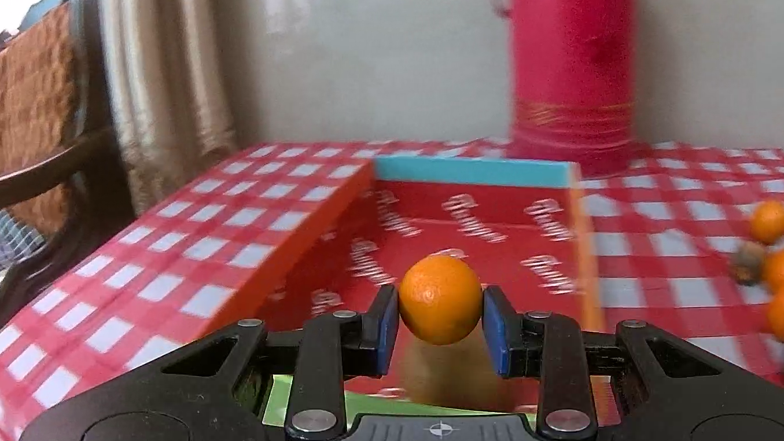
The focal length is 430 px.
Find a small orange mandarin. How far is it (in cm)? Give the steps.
Pixel: (440, 291)
Opposite edges: (440, 254), (440, 345)
Size in the image = 345 - 254 = 91 px
True size: about 3.0 cm
Distance = focal length * true size / size in the image = 430 * 3.0 / 91 = 14.2 cm
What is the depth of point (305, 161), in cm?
53.8
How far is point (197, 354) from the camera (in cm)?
7.7
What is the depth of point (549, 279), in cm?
28.5
